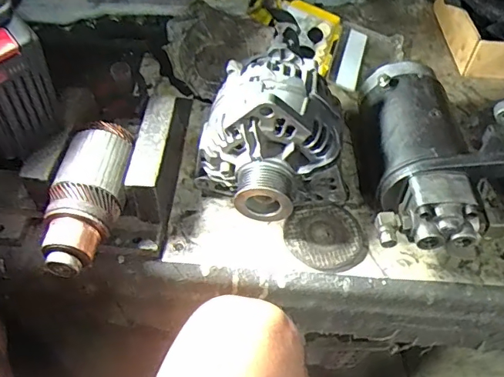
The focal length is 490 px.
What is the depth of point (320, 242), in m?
0.561
